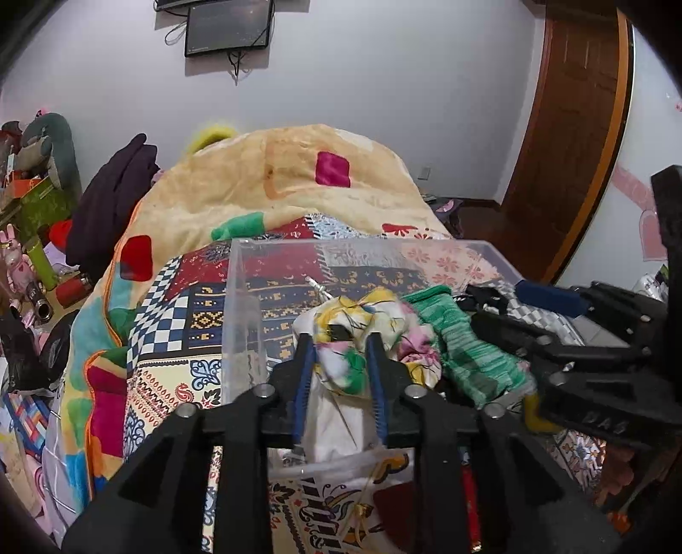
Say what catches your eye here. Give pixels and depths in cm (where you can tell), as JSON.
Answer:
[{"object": "wooden door", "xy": [567, 128]}, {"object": "floral cloth", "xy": [362, 324], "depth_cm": 15.2}, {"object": "yellow quilt", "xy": [298, 183], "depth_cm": 53.0}, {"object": "clear plastic bin", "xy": [243, 298]}, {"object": "glove", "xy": [464, 341], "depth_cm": 15.7}]

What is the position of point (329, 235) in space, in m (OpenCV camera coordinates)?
(-0.017, -0.056, 0.368)

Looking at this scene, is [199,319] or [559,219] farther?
[559,219]

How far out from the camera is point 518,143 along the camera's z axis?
1.55 metres

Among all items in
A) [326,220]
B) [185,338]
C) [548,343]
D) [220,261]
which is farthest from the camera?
[326,220]

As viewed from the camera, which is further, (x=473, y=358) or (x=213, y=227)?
(x=213, y=227)

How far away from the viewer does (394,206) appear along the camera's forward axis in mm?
570

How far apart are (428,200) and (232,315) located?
4.427ft

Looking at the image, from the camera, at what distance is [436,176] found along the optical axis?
5.434 feet

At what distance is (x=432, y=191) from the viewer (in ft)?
5.68

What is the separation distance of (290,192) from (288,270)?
349mm

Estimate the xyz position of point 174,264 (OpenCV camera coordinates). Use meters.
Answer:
(-0.251, -0.015, 0.337)

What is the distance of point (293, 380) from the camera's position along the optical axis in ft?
0.29

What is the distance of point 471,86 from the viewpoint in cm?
121.3

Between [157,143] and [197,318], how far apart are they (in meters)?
1.32

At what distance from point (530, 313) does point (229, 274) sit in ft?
0.82

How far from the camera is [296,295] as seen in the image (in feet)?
0.76

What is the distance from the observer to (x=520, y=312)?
206 mm
